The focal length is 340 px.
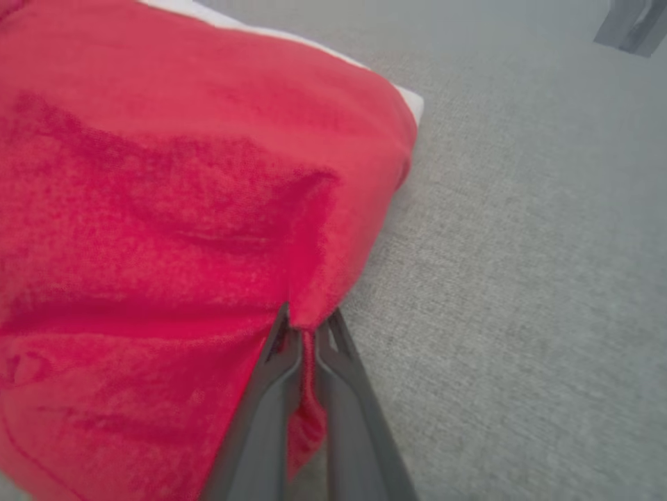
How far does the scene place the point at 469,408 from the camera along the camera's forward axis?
100 millimetres

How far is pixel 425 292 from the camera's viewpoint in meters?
0.119

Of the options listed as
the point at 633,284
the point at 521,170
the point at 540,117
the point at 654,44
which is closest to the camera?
the point at 633,284

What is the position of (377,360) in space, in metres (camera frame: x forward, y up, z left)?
(0.107, -0.035, -0.014)

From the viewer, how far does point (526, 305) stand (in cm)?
11.6

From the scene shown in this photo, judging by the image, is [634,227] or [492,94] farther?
[492,94]

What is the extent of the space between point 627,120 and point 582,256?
0.306 feet

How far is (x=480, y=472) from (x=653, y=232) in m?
0.111

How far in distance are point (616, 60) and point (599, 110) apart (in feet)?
0.206

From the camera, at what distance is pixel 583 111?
17.7 cm

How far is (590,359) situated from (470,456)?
4.8 centimetres

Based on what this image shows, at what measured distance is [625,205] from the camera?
0.141 metres

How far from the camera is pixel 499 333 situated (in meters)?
0.111

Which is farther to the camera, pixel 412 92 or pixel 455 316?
pixel 412 92

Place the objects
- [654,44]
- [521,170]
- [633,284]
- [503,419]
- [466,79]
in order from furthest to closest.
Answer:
[654,44] > [466,79] > [521,170] > [633,284] > [503,419]

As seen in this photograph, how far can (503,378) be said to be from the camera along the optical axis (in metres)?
0.104

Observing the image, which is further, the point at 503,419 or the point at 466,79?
the point at 466,79

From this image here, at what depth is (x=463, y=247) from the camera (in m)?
0.129

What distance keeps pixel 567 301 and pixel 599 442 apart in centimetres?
4.2

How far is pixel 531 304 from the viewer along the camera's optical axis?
116mm

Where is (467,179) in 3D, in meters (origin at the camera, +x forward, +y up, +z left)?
(0.148, 0.029, -0.054)

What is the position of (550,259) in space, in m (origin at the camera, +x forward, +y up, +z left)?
(0.126, -0.003, -0.075)
